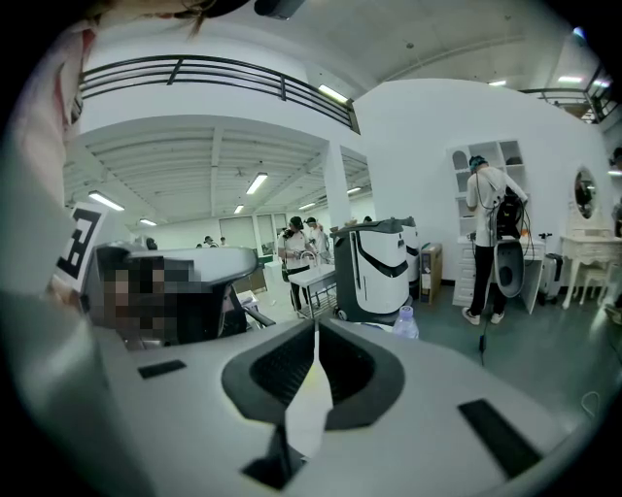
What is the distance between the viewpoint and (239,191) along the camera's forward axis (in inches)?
143.52

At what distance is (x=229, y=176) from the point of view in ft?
8.714

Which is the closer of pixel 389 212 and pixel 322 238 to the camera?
pixel 389 212

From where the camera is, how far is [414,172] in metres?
1.761

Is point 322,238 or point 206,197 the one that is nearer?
point 322,238

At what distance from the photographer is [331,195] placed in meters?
1.985

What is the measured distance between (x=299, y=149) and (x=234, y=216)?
4100mm

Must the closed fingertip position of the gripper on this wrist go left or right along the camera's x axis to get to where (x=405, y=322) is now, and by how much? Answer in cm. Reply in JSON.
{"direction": "right", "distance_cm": 20.9}

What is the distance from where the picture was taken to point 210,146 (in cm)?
155.0

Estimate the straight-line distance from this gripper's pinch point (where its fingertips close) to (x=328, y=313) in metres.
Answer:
1.856

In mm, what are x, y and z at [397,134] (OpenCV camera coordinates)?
(1248, -1770, 1800)

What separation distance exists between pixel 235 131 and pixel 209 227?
4.378 m

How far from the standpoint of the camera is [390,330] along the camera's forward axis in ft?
1.520

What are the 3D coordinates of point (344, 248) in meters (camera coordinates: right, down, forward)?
(0.258, 0.015, 1.392)

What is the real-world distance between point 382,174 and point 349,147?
0.708 metres

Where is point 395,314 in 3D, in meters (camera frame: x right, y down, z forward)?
(0.685, 0.609, 1.140)

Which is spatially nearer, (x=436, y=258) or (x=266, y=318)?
(x=266, y=318)

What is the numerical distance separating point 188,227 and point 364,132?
603.5 cm

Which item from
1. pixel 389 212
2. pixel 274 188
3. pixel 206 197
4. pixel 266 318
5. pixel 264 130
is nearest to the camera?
pixel 266 318

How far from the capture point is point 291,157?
100.19 inches

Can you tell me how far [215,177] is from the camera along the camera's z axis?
7.230 ft

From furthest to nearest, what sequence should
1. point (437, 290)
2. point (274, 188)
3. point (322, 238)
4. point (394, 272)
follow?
1. point (274, 188)
2. point (322, 238)
3. point (437, 290)
4. point (394, 272)

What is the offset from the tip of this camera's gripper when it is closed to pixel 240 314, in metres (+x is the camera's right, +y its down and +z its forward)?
(-0.463, 0.366, 0.676)

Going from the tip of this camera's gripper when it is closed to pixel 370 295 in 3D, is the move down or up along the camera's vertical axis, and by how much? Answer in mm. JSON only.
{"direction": "down", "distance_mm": 382}

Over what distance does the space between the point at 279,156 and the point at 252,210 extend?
11.109 ft

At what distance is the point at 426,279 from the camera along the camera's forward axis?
1406 mm

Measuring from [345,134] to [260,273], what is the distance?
339.1 cm
